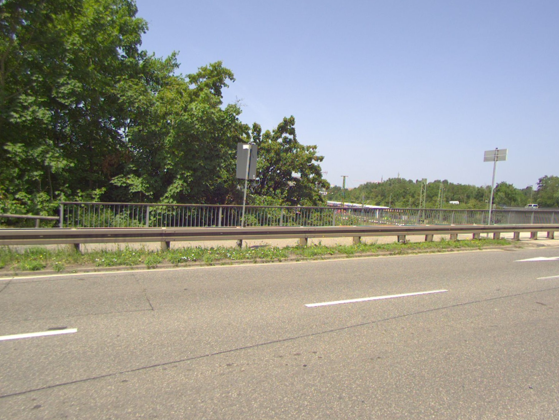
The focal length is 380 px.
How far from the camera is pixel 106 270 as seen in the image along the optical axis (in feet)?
25.1

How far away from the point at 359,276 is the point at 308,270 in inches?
43.5

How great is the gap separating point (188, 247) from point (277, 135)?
10.2m

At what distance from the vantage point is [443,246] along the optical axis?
42.8ft

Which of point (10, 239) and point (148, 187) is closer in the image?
point (10, 239)

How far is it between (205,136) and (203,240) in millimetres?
3461

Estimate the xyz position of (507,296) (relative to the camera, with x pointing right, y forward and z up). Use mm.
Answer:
(3740, 6528, -1367)

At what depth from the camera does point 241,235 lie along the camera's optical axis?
976 centimetres

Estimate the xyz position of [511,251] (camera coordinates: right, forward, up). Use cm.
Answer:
(742, 1275, -128)

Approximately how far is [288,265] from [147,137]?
6841 millimetres

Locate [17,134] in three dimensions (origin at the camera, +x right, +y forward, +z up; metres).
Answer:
(-8.18, 11.29, 2.24)

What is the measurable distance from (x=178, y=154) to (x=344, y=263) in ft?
22.5

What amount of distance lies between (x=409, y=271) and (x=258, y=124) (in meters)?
10.6

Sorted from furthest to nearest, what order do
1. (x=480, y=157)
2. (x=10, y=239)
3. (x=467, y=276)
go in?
1. (x=480, y=157)
2. (x=467, y=276)
3. (x=10, y=239)

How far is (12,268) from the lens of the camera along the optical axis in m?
7.01

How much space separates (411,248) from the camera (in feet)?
40.0

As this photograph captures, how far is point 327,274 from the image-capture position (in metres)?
7.84

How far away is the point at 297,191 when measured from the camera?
17.3 metres

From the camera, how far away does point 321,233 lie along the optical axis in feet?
36.1

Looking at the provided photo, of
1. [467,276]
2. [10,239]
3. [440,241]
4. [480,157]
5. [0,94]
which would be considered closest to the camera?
[10,239]

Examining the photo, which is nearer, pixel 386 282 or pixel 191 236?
pixel 386 282

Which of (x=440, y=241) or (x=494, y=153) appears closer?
(x=440, y=241)

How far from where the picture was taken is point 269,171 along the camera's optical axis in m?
17.2
